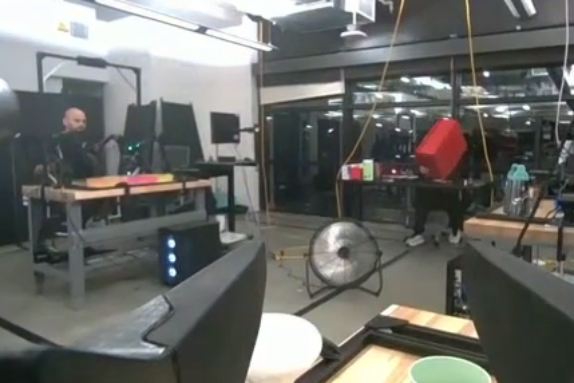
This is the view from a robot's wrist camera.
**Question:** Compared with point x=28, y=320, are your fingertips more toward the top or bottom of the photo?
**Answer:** The fingertips are nearer the top of the photo than point x=28, y=320.

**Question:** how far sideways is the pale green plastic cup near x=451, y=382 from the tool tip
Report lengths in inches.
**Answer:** Just about 4.6 in right.

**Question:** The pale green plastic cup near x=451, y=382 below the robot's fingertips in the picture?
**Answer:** Yes.

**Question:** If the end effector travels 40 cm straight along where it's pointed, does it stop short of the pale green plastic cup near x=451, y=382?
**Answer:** No

